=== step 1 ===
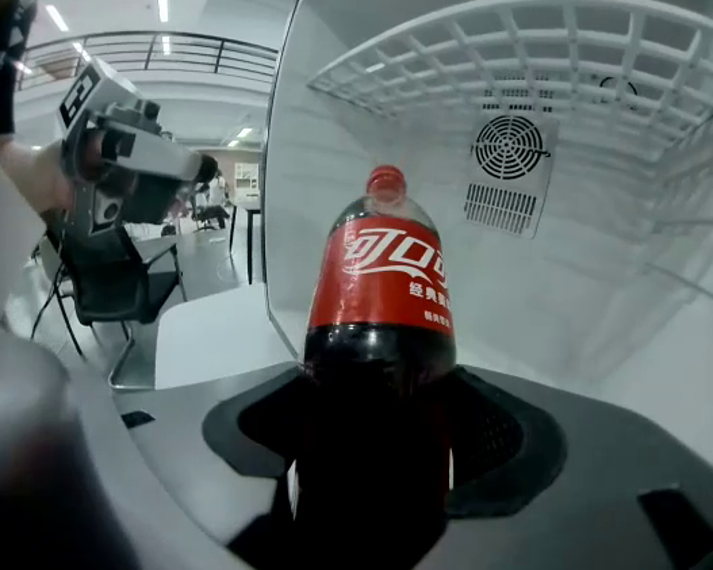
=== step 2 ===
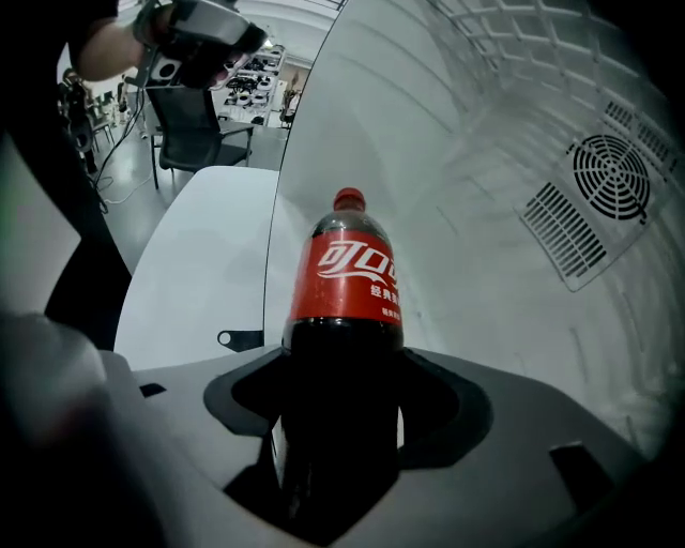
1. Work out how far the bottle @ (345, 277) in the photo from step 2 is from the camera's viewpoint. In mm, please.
~97 mm
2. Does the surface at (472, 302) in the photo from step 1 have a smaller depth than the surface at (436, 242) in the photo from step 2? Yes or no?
no
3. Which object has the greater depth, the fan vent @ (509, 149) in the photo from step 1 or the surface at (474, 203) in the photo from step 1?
the surface at (474, 203) in the photo from step 1
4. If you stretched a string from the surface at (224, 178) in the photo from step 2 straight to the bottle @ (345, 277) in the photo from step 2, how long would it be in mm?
~360 mm
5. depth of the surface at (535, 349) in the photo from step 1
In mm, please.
~206 mm
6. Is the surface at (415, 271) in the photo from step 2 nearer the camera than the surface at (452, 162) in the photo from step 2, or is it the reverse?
the surface at (452, 162) in the photo from step 2
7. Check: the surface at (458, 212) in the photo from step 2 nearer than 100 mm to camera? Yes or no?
no
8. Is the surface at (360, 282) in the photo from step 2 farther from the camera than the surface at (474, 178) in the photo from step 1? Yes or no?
no
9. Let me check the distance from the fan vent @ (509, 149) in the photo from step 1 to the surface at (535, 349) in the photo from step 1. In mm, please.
~257 mm
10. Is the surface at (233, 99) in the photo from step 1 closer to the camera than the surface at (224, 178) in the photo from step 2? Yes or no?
no
